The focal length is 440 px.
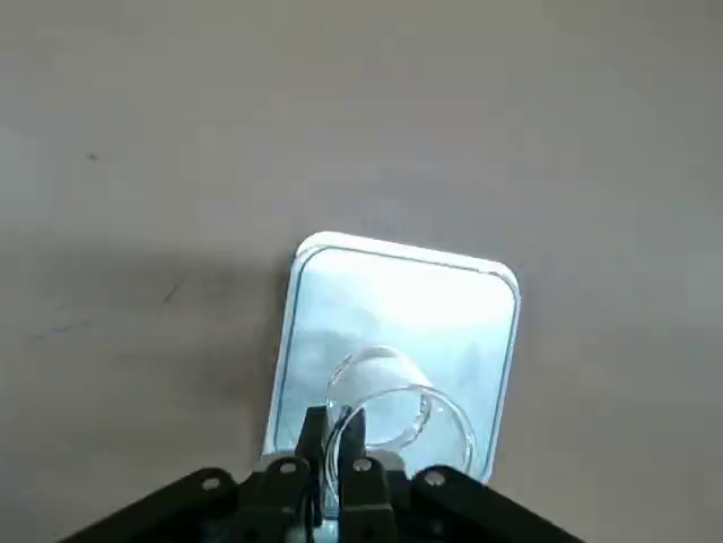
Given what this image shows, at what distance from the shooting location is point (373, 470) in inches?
4.18

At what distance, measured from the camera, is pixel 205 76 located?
10.91 inches

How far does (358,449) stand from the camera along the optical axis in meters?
0.12

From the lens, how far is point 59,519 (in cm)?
28.3

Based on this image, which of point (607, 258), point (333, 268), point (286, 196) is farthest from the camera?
point (607, 258)

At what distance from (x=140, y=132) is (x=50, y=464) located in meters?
0.22

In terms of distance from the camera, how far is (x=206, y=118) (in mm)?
279

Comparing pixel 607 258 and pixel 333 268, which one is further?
pixel 607 258

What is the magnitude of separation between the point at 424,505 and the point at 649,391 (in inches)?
11.61

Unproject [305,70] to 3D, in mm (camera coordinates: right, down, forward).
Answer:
(-37, -132, 283)

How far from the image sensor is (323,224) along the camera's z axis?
0.29 m

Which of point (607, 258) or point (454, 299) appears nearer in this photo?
point (454, 299)

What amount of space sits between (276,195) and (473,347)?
159mm

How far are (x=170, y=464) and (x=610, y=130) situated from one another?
0.38m

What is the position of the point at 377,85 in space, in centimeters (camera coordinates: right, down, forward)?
(1.0, -12.4, 28.8)

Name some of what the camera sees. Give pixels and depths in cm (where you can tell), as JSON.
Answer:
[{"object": "clear measuring cup", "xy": [399, 413]}, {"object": "white scale", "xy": [469, 306], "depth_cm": 27.0}]

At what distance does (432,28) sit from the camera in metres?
0.29

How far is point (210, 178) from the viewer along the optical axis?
28.1cm
